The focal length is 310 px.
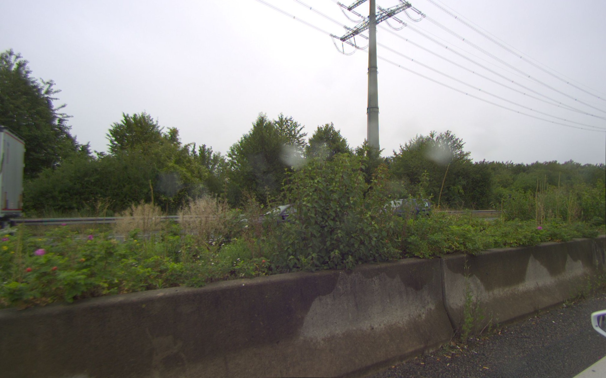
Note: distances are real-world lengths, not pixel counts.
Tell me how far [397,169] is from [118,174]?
3253 centimetres

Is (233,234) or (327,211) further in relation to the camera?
(233,234)

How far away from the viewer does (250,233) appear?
452 centimetres

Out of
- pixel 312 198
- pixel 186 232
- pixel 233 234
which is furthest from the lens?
pixel 233 234

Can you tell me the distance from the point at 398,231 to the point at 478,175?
4176 centimetres

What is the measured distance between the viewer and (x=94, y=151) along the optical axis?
25346 millimetres

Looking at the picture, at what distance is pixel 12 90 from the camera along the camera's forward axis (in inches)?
848

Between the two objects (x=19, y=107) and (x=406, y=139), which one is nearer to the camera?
(x=19, y=107)

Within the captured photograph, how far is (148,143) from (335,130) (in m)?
21.7

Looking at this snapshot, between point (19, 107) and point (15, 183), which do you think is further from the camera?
point (19, 107)

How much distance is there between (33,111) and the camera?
72.4 ft

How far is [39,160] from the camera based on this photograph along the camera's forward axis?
434 inches

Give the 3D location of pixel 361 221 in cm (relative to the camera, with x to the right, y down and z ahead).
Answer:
(59, 31, 327)

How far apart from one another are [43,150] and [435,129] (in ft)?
119

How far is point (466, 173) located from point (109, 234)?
42328mm

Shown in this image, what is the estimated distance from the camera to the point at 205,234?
12.8 ft

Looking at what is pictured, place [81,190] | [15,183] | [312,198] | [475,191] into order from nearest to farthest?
[312,198]
[15,183]
[81,190]
[475,191]

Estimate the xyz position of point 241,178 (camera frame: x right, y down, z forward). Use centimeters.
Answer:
(-528, -105, 2573)

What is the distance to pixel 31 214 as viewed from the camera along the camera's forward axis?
11.3 m

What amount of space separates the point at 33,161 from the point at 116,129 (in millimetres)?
17919

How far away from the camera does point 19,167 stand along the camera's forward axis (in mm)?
10728

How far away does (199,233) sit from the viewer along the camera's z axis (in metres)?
3.75

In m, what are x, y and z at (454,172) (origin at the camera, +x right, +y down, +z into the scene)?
(18.65, -2.31, 38.74)
